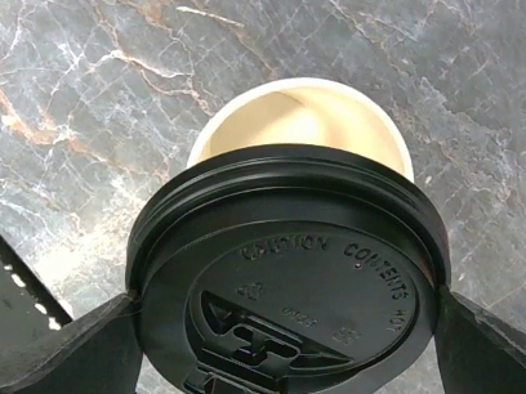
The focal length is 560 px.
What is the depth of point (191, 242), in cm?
12.5
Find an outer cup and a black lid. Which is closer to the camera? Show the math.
Outer cup: at (302, 111), depth ≈ 20.6 cm
Black lid: at (286, 268), depth ≈ 13.4 cm
Compare the depths: 13.4 < 20.6
Answer: black lid
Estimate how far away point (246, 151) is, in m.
0.128
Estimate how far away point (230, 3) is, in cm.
28.4
